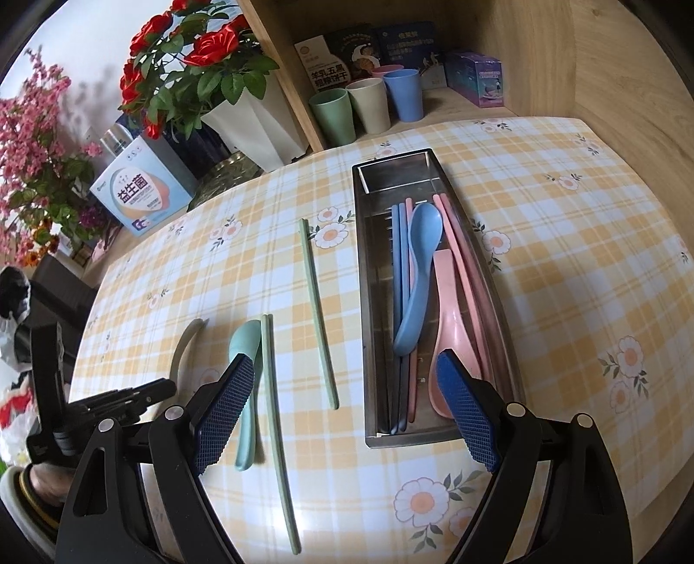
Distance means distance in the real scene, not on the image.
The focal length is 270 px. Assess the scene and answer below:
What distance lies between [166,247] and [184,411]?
488 millimetres

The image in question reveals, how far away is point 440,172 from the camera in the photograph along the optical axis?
0.239 m

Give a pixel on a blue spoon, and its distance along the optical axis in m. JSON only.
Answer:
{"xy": [418, 277], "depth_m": 0.205}

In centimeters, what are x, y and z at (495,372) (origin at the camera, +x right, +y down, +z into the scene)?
(10.2, 5.6, 15.2)

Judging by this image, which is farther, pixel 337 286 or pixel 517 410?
pixel 337 286

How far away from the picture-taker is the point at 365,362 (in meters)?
0.165

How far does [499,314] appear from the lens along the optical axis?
0.490ft

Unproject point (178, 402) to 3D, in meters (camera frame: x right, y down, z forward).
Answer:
(-0.184, 0.128, 0.241)

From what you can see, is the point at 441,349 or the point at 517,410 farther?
the point at 441,349

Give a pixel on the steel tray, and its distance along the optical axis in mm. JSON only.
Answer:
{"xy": [438, 436], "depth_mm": 127}

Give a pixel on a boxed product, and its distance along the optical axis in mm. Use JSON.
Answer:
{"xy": [141, 195], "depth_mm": 521}

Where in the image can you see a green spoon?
[247, 347]

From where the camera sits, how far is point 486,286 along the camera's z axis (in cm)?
16.3

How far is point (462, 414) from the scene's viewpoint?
83 mm

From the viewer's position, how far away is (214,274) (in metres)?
0.332

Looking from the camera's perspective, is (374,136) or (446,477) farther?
(374,136)

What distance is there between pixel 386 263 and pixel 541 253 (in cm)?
15.5

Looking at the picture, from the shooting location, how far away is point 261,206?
383 mm

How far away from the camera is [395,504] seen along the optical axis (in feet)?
0.458

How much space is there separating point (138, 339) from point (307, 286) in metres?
0.303

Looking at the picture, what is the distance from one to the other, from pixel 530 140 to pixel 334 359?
1.378 ft
